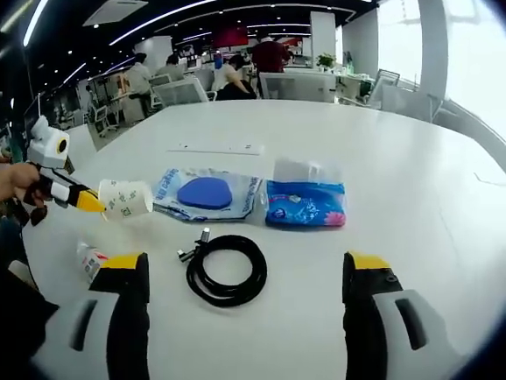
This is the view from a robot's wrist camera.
Would the camera flash's light be weaker by the time it reached the cup than at the blue disc? no
Which edge should a side-to-side scan start from, left or right, if the blue tissue pack is meant to come after the thin white strip? left
Which way, left or right in the image, would the blue disc be shoved if the blue tissue pack were pushed straight into it? left
Loading items starting from the right side of the image, is the blue disc loaded after or before the cup? before
Which side of the cup, left or right in the camera view, faces away from the thin white strip? left
